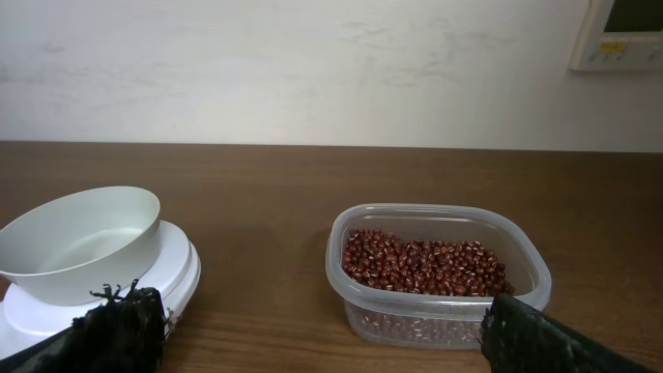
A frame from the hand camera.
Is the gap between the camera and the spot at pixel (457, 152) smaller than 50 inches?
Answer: yep
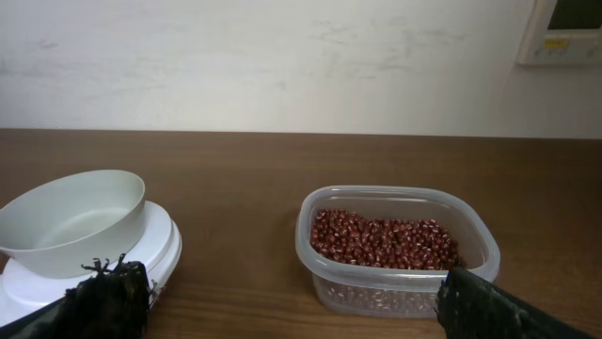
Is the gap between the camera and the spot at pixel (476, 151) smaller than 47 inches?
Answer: yep
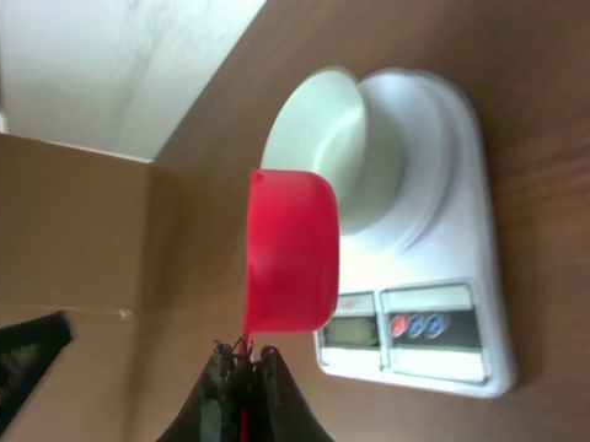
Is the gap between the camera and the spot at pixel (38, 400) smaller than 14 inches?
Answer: nope
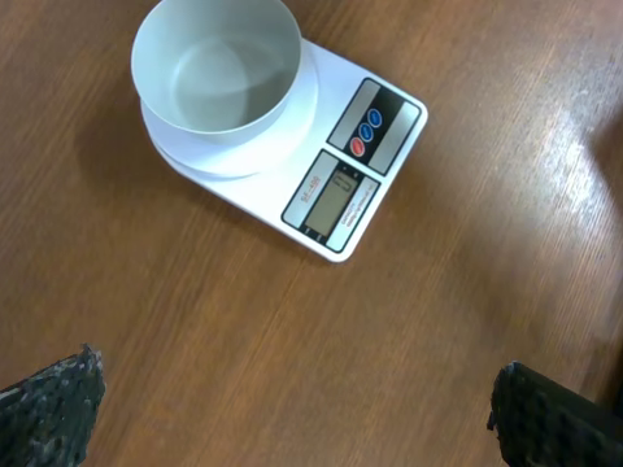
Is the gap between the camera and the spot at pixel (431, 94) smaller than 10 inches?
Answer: nope
